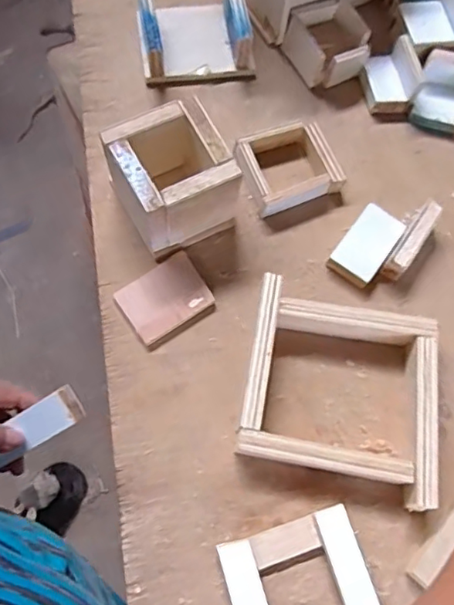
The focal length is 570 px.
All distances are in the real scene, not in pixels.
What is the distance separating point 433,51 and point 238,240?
0.295m

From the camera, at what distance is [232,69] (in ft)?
2.032

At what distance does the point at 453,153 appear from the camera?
614mm

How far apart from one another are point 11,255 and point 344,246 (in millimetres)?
1023

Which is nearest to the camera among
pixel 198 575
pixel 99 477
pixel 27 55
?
pixel 198 575

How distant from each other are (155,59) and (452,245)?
0.355m

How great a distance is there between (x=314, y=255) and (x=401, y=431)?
0.182 metres

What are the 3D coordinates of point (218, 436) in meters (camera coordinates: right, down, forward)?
(-0.008, 0.116, 0.488)

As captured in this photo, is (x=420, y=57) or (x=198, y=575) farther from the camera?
(x=420, y=57)

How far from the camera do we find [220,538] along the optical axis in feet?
1.513

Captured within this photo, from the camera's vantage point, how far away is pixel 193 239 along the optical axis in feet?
1.804

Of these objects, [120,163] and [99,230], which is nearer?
[120,163]

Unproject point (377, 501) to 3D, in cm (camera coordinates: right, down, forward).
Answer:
(12.7, 16.9, 48.0)

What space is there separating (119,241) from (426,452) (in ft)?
1.102

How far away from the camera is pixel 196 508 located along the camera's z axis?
468 mm

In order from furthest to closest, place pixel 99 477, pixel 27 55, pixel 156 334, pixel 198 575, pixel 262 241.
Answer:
pixel 27 55, pixel 99 477, pixel 262 241, pixel 156 334, pixel 198 575

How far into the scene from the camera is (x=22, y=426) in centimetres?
40.9

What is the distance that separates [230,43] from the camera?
613 mm

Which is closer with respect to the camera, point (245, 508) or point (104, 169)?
point (245, 508)

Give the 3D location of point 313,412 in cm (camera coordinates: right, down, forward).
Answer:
(7.7, 9.8, 50.5)

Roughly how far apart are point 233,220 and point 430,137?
24.1 cm

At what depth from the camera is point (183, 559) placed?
45.4cm

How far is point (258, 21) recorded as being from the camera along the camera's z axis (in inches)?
25.17
